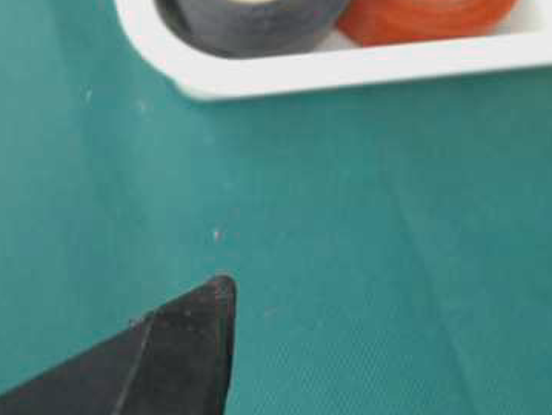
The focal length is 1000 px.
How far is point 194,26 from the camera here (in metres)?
0.324

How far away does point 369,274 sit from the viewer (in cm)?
31.9

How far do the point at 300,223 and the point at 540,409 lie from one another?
0.304 feet

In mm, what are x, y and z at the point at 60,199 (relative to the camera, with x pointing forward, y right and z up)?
(305, -66, 3)

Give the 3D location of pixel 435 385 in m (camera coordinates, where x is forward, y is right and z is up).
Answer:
(0.305, 0.048, -0.054)

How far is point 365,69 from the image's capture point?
30.7cm

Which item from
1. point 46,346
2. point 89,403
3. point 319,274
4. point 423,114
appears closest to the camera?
point 89,403

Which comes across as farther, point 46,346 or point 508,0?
point 508,0

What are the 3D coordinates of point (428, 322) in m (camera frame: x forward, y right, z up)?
(0.315, 0.047, -0.036)

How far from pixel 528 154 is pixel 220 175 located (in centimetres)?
11.1

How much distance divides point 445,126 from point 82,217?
133mm

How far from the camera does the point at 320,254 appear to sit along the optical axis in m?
0.318

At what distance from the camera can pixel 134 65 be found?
33.7cm

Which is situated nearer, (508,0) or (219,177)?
(219,177)

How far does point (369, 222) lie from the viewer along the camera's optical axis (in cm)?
32.9

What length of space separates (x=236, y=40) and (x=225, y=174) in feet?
0.140

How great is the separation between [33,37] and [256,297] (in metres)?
0.117

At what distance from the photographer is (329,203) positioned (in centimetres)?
32.9

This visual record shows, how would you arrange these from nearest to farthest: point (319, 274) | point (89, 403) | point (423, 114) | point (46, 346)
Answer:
1. point (89, 403)
2. point (46, 346)
3. point (319, 274)
4. point (423, 114)

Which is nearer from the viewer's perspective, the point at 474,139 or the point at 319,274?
the point at 319,274

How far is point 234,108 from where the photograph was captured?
33.8 centimetres

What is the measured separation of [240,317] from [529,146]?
12.9 centimetres

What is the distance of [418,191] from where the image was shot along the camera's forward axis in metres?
0.340
